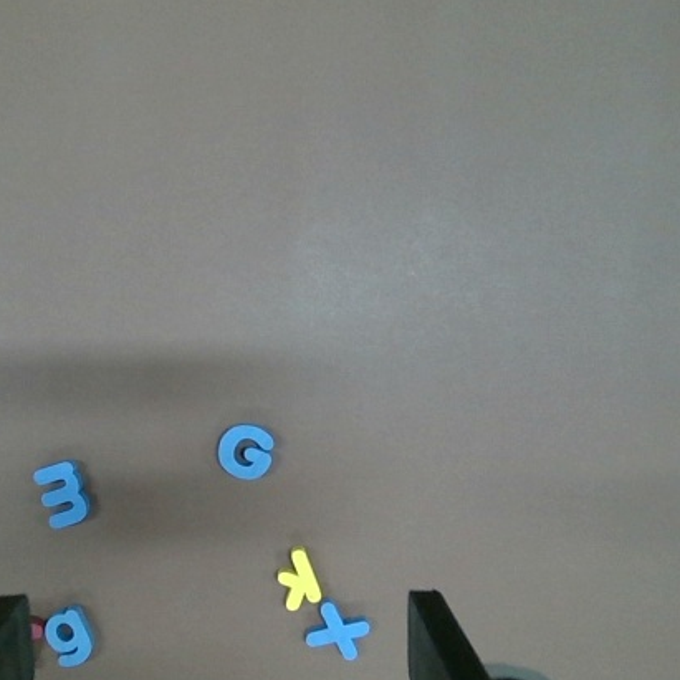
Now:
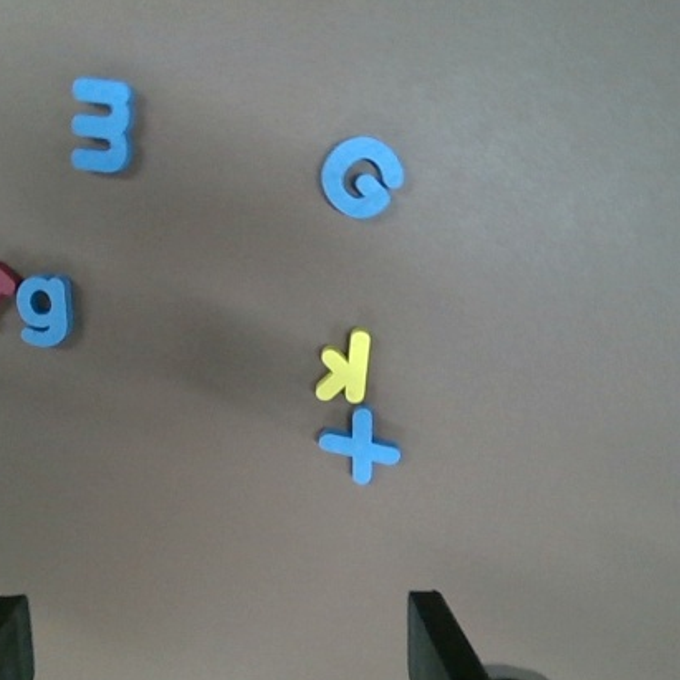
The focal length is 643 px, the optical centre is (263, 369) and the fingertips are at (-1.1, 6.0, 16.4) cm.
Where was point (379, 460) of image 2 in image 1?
[356, 635]
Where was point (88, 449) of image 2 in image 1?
out of view
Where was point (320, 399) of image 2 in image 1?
[292, 610]
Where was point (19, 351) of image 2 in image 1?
[60, 675]
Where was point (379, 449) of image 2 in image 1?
[352, 627]
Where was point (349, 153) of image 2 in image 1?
[231, 440]
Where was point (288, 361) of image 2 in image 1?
[257, 593]
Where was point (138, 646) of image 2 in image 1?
out of view
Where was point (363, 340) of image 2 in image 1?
[300, 554]
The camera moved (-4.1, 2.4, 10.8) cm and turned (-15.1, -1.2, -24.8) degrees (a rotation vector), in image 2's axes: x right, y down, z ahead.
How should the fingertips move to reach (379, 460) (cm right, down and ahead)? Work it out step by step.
Match in image 1: (356, 635)
Lens distortion: small
Without the rotation = (356, 635) rotated by (15.1, 1.2, 24.8) degrees = (285, 473)
Shift in x = 285 - 379 = -94 px
Pixels from centre = 285 - 263 = 22 px
Depth = (focal length * move right - pixels from centre * move ahead) / shift = (643 * (-4.1) - 22 * 10.8) / (-94) = (-2636.3 - 237.6) / (-94) = -2873.9 / (-94) = 30.6 cm
Right of the camera = (x - centre x) * depth / focal length = (379 - 263) * 30.6 / 643 = 5.5 cm
Down from the camera = (y - centre y) * depth / focal length = (460 - 369) * 30.6 / 643 = 4.3 cm
From the fingertips = (right, down, depth) - fingertips = (5.5, 4.3, 30.6) - (-1.1, 6.0, 16.4) = (6.6, -1.7, 14.2) cm
Between the fingers? no
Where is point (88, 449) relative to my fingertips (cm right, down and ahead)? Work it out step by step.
Match in image 1: out of view, so can't triangulate
Depth by eye: about 32.1 cm
Right of the camera = (x - centre x) * depth / focal length = (88 - 263) * 32.1 / 643 = -8.7 cm
Down from the camera = (y - centre y) * depth / focal length = (449 - 369) * 32.1 / 643 = 4.0 cm
From the fingertips = (right, down, depth) - fingertips = (-8.7, 4.0, 32.1) - (-1.1, 6.0, 16.4) = (-7.6, -2.0, 15.7) cm
Between the fingers? no
